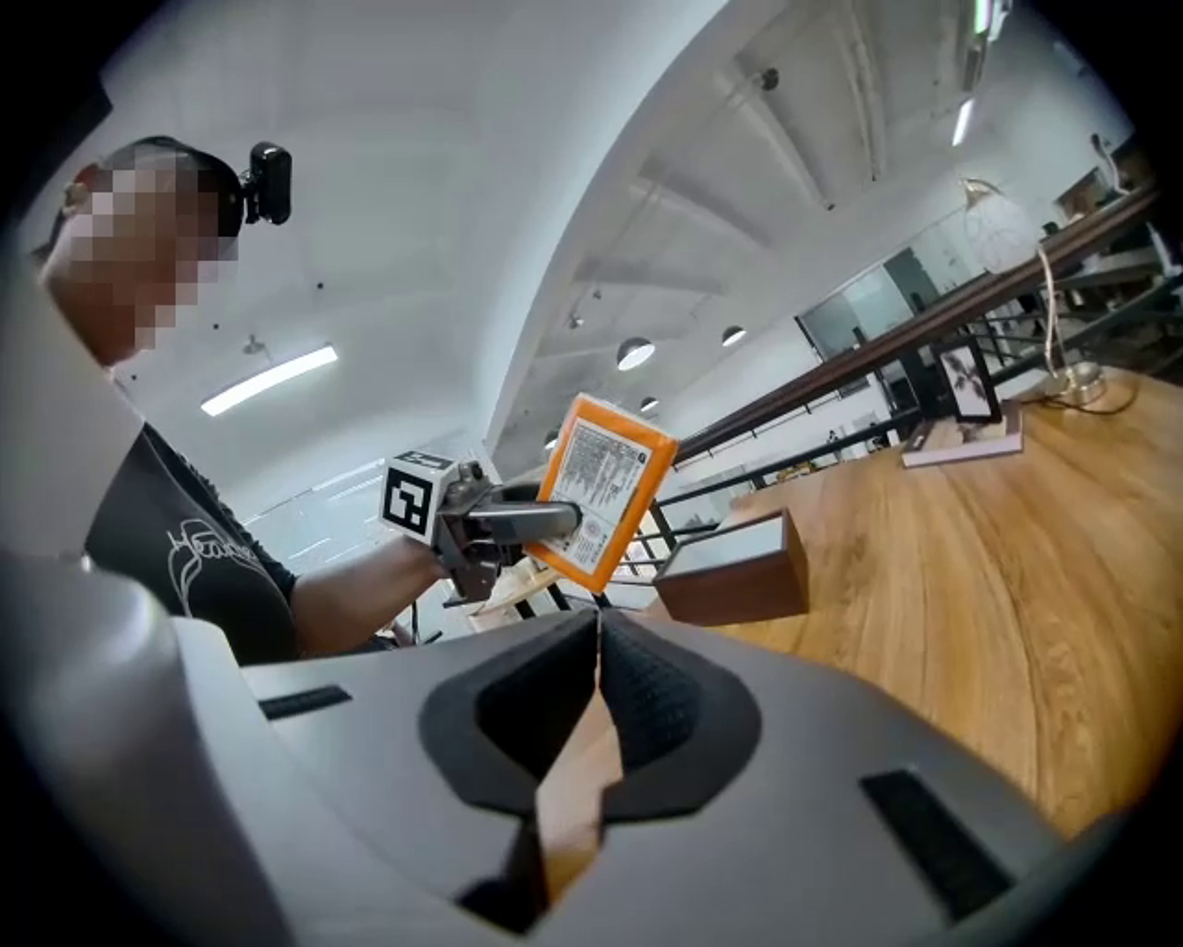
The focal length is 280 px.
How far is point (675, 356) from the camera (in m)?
6.086
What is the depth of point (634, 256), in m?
3.299
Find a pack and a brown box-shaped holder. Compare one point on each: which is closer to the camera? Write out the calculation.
Pack: at (603, 485), depth ≈ 23.3 cm
Brown box-shaped holder: at (734, 572), depth ≈ 32.6 cm
Comparison: 23.3 < 32.6
Answer: pack
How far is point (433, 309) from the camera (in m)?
2.671
